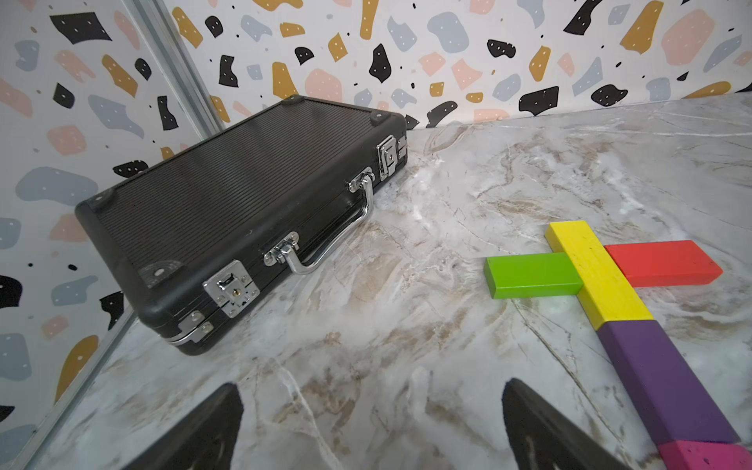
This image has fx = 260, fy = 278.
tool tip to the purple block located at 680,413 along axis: 0.020 meters
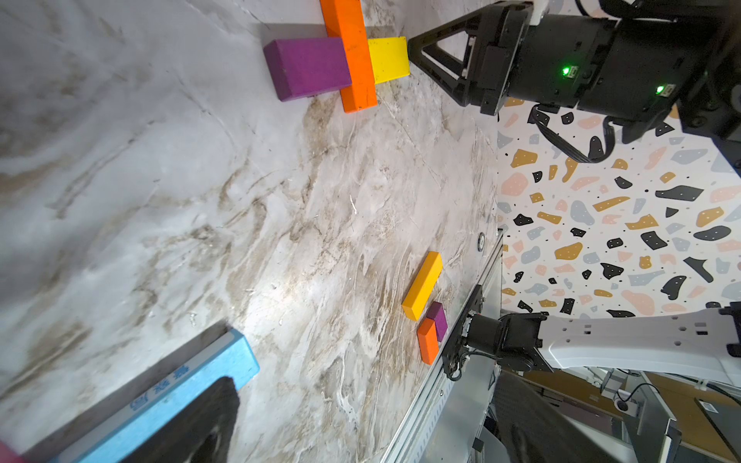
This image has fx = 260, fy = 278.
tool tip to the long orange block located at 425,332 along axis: 0.210 meters
